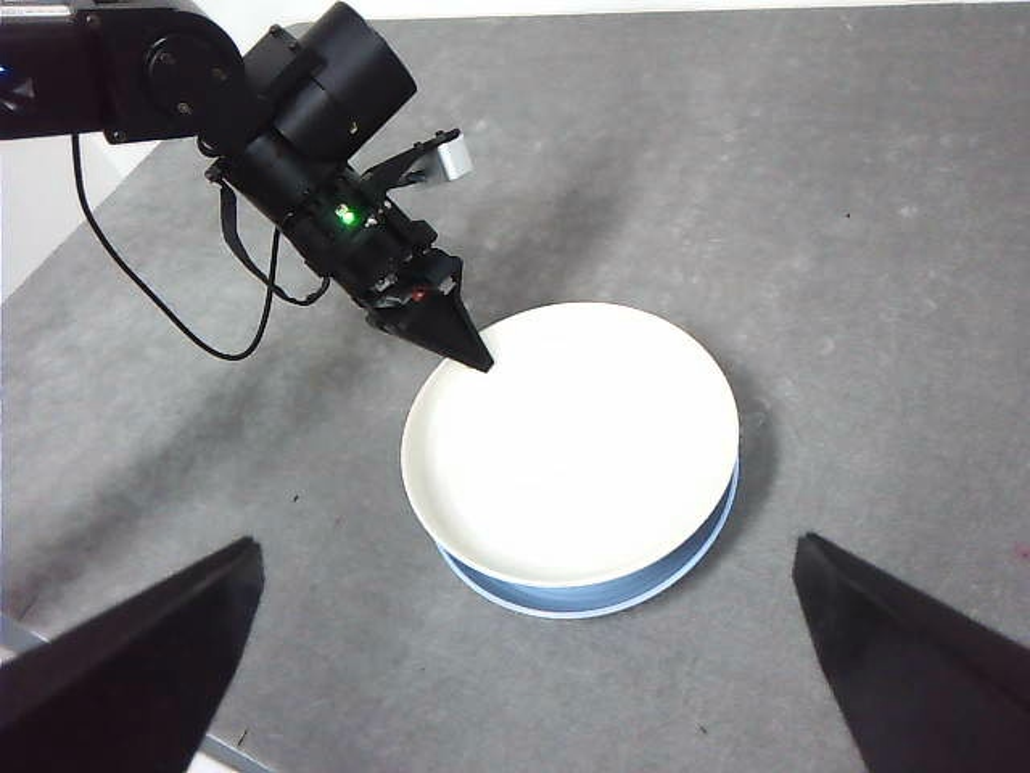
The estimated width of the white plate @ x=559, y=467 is 0.203 metres.
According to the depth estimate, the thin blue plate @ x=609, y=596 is 0.400 metres from the camera.
